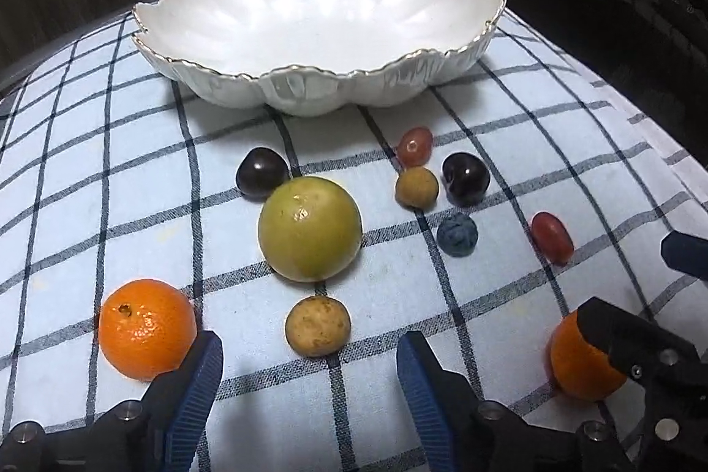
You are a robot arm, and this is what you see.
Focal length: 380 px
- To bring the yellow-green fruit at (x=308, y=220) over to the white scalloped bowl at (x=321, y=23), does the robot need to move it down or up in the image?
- Up
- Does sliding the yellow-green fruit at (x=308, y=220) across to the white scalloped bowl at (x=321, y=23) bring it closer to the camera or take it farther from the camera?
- Farther
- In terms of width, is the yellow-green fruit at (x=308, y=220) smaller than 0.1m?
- Yep
